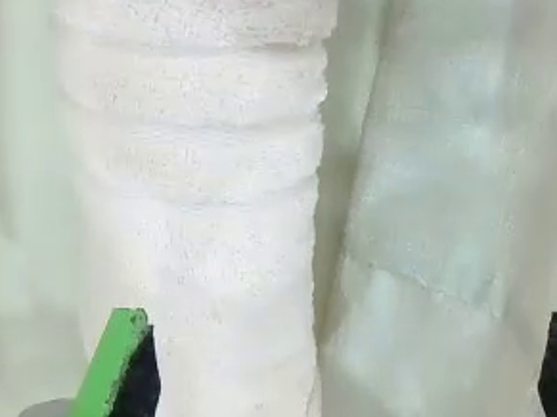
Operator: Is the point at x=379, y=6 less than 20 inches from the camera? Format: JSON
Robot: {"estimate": true}
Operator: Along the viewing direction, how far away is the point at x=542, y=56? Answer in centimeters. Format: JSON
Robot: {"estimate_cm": 18.4}
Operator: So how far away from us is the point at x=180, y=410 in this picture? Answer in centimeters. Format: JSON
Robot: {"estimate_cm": 20.7}
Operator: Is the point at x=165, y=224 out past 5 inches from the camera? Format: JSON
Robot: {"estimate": true}
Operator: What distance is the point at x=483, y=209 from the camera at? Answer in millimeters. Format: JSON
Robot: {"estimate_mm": 212}
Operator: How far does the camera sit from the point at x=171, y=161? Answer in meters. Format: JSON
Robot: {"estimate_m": 0.163}
